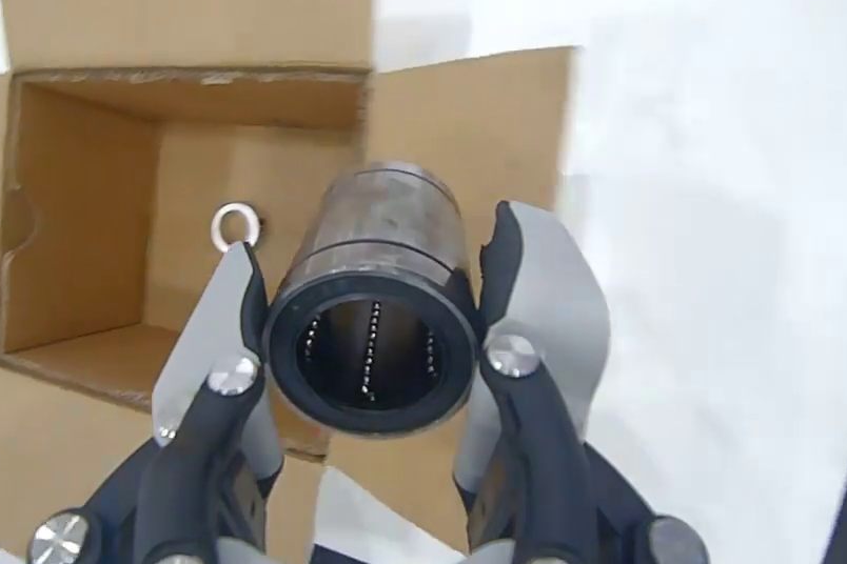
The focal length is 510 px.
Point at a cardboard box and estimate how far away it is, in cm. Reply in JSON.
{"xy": [186, 8], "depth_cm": 30.4}
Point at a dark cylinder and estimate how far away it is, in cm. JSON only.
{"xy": [369, 333], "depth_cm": 11.9}
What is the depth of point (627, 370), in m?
0.393
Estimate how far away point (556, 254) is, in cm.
10.6
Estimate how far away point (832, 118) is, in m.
0.340
